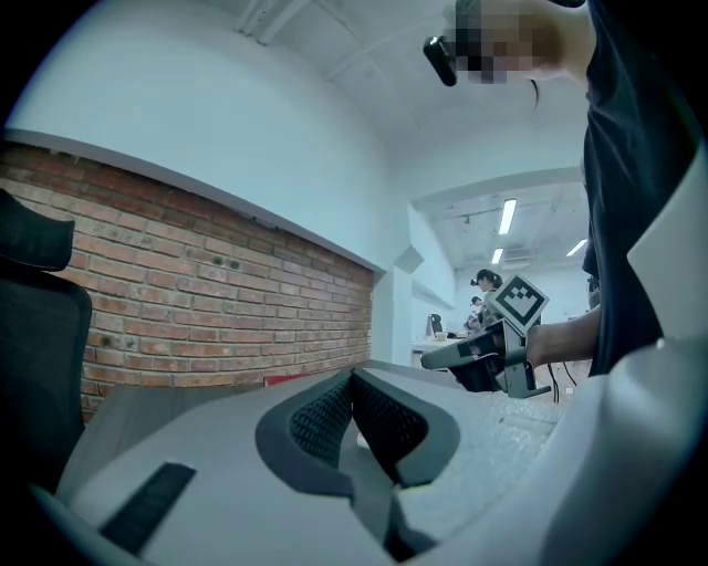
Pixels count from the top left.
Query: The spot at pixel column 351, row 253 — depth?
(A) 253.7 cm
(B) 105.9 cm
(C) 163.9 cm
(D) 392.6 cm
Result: (B)
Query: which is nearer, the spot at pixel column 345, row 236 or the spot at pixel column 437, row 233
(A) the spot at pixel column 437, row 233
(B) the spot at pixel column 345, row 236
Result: (B)
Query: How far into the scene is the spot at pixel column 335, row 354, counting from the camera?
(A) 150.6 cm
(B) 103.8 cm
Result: (B)
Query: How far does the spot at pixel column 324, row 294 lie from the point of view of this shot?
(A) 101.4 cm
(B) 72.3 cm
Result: (A)
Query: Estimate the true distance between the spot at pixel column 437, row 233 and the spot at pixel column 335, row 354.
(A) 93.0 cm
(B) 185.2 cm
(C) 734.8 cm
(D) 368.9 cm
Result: (D)
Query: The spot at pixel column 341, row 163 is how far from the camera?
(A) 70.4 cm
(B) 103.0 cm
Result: (B)
